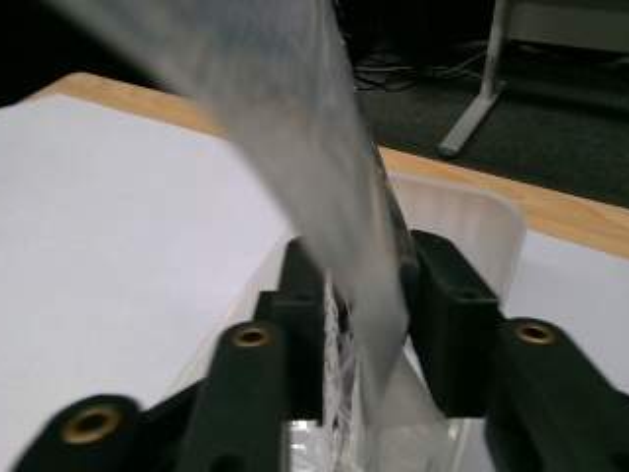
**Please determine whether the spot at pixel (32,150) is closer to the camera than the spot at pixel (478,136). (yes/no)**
Yes.

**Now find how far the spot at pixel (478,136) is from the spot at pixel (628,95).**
Approx. 0.62 metres.

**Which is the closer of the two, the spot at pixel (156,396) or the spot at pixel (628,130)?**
The spot at pixel (156,396).

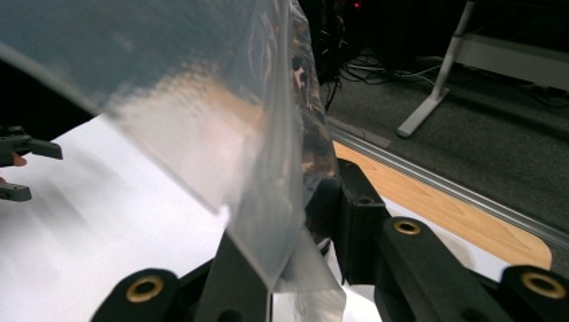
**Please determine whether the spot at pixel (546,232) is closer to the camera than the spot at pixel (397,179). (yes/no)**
No.

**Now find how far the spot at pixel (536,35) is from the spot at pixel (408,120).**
Approx. 0.65 metres.

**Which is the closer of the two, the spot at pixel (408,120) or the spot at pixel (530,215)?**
The spot at pixel (530,215).

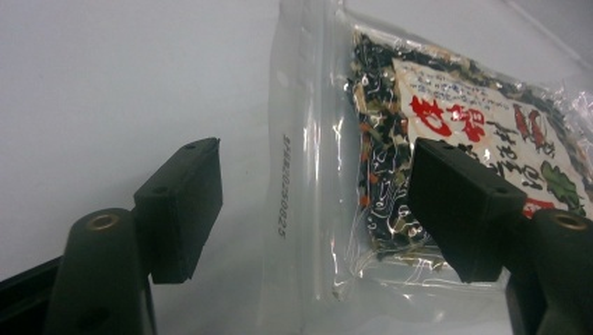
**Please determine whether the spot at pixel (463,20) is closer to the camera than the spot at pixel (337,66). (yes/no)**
No.

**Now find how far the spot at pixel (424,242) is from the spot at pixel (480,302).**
Approx. 0.04 metres.

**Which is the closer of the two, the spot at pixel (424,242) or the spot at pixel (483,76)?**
The spot at pixel (424,242).

